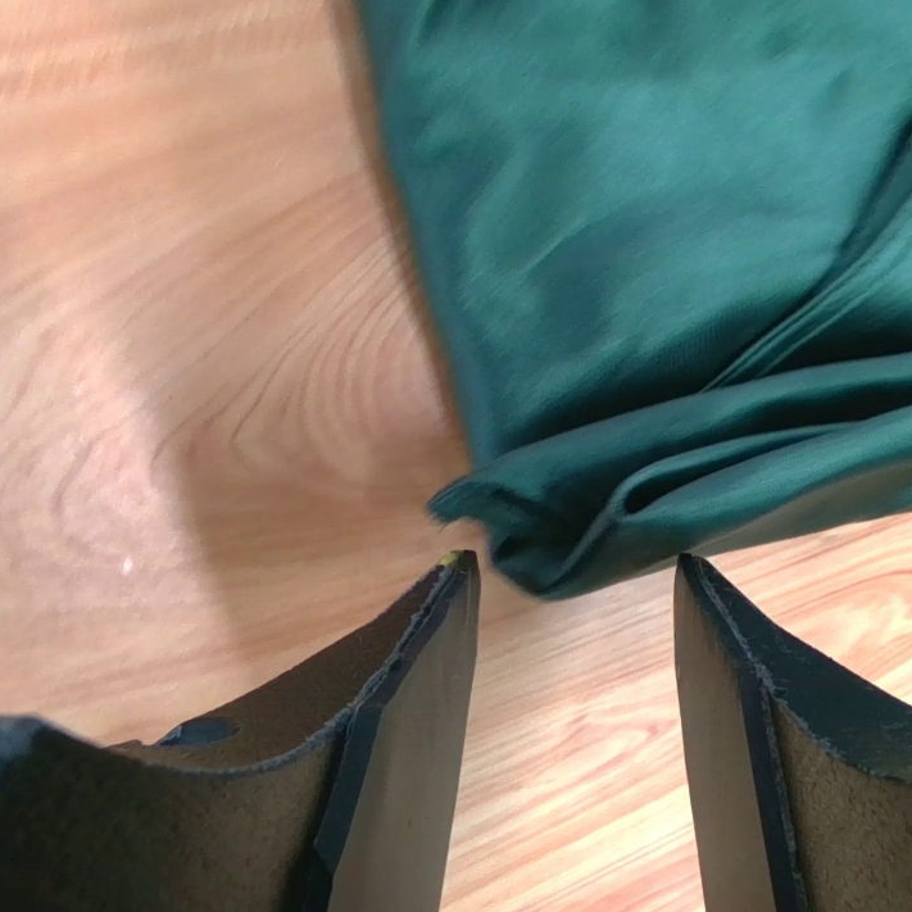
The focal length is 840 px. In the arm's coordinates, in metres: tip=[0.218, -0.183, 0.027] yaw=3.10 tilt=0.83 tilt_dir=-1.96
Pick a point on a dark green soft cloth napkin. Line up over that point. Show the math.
Dark green soft cloth napkin: pixel (856, 252)
Spot straight below the gripper: (554, 561)
Offset right in the image ~ 0.068 m
Offset up in the image ~ 0.063 m
Image right, in the arm's axes = (cos(yaw), sin(yaw)) = (cos(3.10), sin(3.10)) = (-0.999, 0.042)
Image up, in the arm's axes = (-sin(yaw), cos(yaw)) = (-0.042, -0.999)
Move = offset right * image right + offset up * image up = 0.068 * (-0.999, 0.042) + 0.063 * (-0.042, -0.999) = (-0.071, -0.060) m
Target = tip + move = (0.218, -0.183) + (-0.071, -0.060) = (0.147, -0.243) m
Length of the move = sqrt((-0.071)**2 + (-0.060)**2) = 0.093 m
Lined up already (within 0.02 m)? 0.093 >= 0.02, so no
